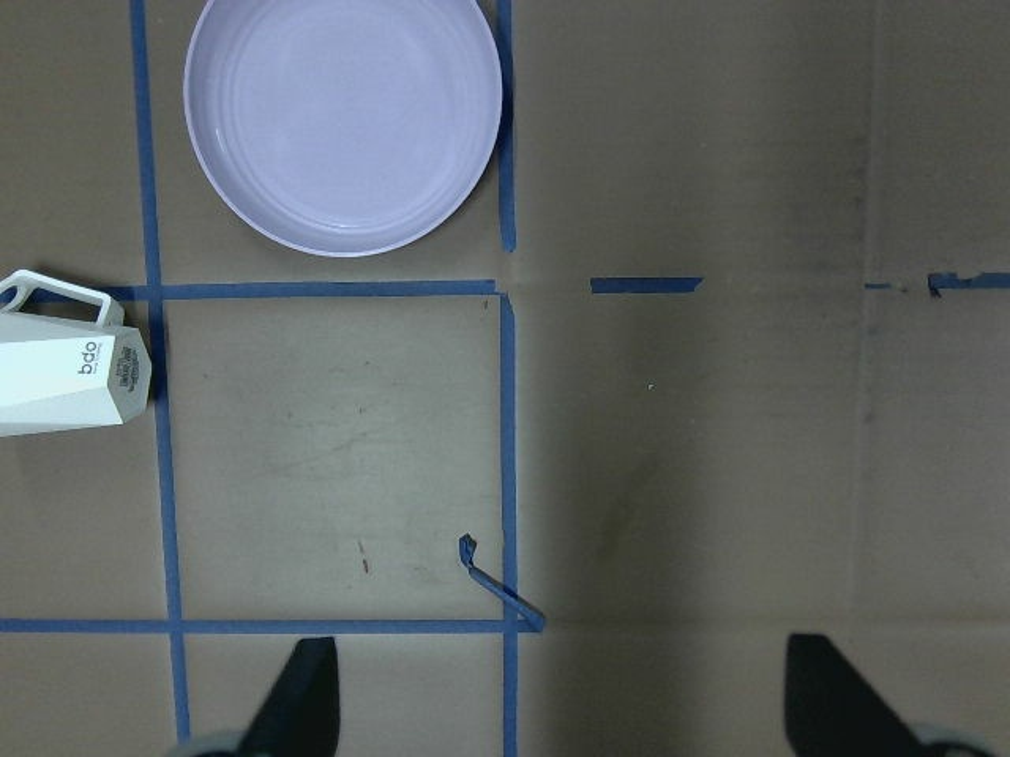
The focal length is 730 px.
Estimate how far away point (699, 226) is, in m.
0.481
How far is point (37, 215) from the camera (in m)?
0.491
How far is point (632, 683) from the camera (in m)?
0.522
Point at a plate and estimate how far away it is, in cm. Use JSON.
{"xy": [341, 117], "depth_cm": 47.3}
